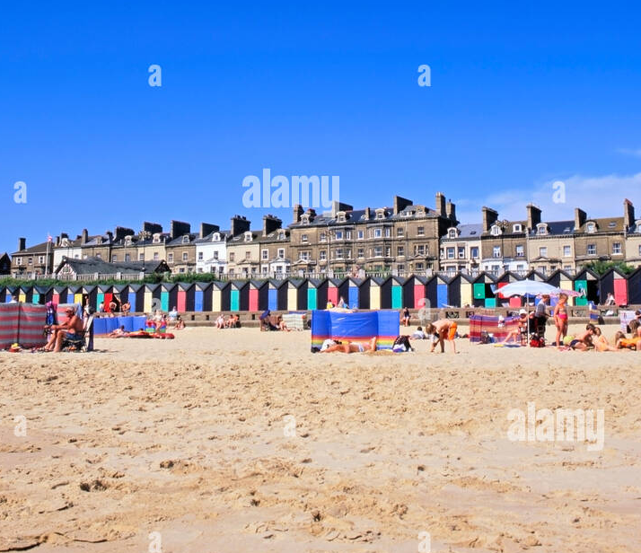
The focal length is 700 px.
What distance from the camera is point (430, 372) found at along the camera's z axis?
16.2 metres

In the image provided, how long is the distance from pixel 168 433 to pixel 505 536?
486 cm

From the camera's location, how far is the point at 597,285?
5323 centimetres

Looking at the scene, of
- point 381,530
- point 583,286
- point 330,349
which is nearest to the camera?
point 381,530

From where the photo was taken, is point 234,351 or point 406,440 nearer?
point 406,440

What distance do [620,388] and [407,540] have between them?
9.29m

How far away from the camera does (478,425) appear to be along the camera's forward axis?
9.39 metres

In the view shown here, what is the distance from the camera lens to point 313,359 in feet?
66.4

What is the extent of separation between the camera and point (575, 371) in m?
15.9

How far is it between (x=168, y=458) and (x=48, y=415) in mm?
3705

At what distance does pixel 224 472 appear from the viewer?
6682mm

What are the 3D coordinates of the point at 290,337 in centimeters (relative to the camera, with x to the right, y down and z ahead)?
(-157, 307, 3587)

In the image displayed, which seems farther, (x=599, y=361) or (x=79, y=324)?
(x=79, y=324)

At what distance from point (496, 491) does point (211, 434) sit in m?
3.69

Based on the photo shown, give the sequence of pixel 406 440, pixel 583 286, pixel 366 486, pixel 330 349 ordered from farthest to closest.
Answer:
pixel 583 286 > pixel 330 349 > pixel 406 440 > pixel 366 486

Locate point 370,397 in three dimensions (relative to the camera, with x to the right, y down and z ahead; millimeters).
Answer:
(827, 2033, 12009)

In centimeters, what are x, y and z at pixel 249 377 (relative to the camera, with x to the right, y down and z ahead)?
(-153, 214, 1494)

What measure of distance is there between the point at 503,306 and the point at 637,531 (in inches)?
1747

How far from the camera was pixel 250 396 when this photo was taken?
12.0 meters

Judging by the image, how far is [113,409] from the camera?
10.7 m

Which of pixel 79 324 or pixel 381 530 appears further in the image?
pixel 79 324

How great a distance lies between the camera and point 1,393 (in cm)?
1248

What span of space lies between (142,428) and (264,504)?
3.83m
